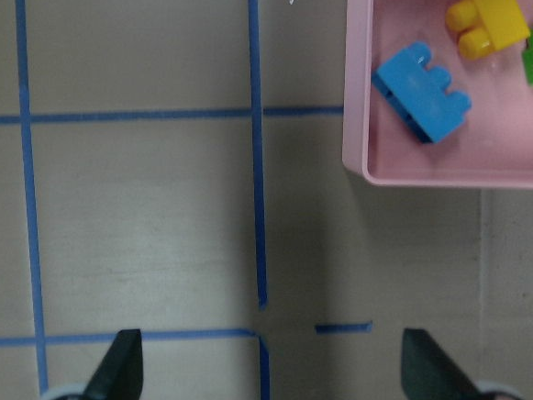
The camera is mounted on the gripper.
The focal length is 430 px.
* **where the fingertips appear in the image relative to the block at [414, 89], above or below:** below
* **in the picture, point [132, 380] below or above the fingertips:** below
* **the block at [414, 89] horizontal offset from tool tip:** 15.2 cm to the right
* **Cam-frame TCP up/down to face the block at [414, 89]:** up
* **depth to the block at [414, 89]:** 41.2 cm
